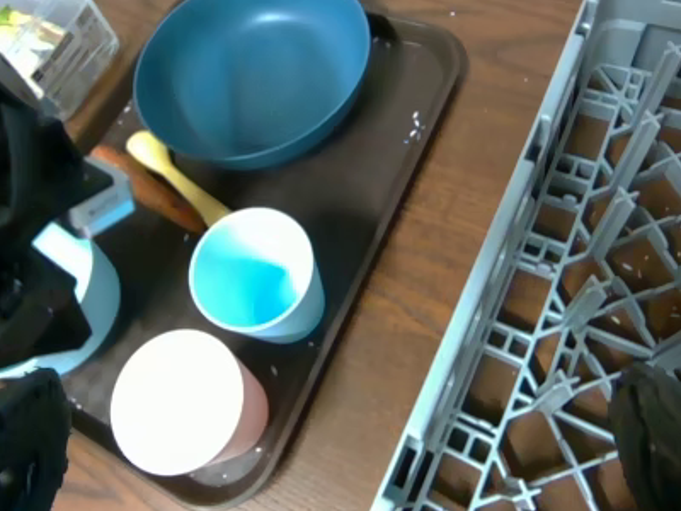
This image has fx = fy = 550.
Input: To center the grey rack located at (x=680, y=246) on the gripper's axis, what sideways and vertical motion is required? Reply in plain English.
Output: To center the grey rack located at (x=680, y=246) on the tool axis, the gripper moves 22.5 cm to the right and 9.6 cm down.
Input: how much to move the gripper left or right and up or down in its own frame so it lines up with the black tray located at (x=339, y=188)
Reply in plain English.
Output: To line the gripper up with the black tray located at (x=339, y=188) in its own frame, it should move 0.6 cm to the right and 9.3 cm down.
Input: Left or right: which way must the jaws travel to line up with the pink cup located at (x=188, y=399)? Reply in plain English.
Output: Measured against the claw, the pink cup located at (x=188, y=399) lies left.
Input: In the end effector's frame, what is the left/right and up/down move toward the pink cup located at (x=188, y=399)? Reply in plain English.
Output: The alignment correction needed for the pink cup located at (x=188, y=399) in the gripper's own frame is 7.9 cm to the left and 15.0 cm down.
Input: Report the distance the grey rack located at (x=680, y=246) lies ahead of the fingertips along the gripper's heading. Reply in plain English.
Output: The approach-axis offset between the TCP and the grey rack located at (x=680, y=246) is 24.3 cm.
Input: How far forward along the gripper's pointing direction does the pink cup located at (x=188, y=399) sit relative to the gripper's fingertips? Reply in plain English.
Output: To be level with the pink cup located at (x=188, y=399), the gripper must still advance 16.2 cm.
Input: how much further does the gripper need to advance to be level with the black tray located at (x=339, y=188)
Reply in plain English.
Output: Depth-wise, along the approach, the black tray located at (x=339, y=188) lies in front of the fingers by 33.4 cm.
